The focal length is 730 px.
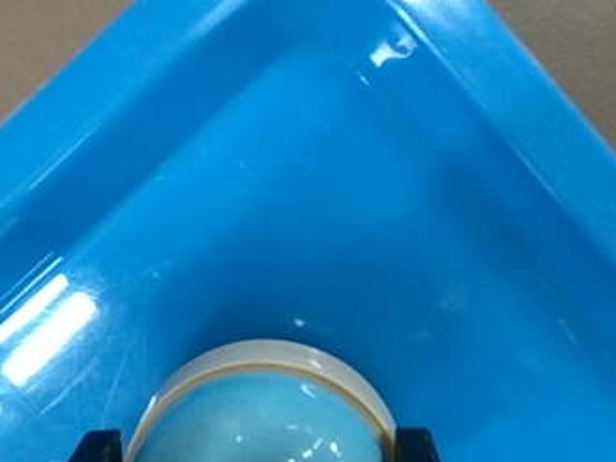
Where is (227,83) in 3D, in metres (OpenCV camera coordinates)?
(-0.018, -0.033, 0.160)

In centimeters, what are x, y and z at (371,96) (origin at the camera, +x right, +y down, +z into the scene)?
(1.5, -3.1, 16.7)

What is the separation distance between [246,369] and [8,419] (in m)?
0.07

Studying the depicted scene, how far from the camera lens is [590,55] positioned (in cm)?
16.8

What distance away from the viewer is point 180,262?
0.17 metres

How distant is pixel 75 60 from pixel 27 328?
0.07 metres

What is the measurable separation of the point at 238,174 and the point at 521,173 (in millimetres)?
65

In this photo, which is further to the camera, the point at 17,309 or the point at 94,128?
the point at 17,309

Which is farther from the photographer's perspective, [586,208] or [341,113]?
[341,113]

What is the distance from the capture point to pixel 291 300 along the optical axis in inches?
6.91

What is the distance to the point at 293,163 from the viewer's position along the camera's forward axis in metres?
0.17

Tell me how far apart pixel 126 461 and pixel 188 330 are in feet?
0.11

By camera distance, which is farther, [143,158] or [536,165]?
[143,158]

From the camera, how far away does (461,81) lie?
0.14m

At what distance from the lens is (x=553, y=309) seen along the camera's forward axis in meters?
0.17

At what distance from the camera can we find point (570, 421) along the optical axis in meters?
0.18

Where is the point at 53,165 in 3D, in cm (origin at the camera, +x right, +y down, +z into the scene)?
(-5.0, -1.3, 14.0)

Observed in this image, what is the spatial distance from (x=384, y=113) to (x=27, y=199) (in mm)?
80

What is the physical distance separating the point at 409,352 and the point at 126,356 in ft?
0.23

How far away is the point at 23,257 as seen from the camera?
0.16 metres

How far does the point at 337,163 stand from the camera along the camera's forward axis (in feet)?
0.56
